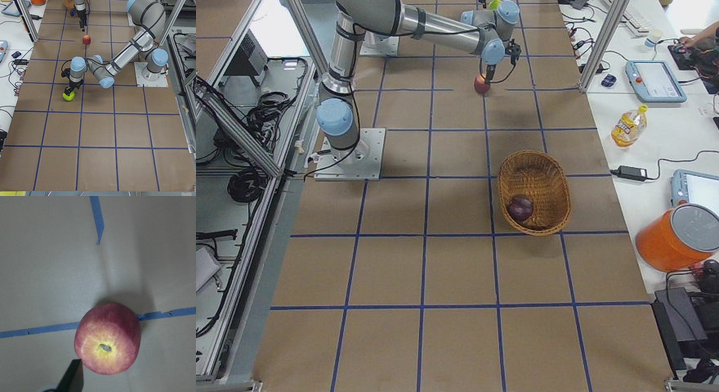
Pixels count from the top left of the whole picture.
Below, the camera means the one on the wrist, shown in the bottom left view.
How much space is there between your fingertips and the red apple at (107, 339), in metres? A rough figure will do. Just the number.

0.04

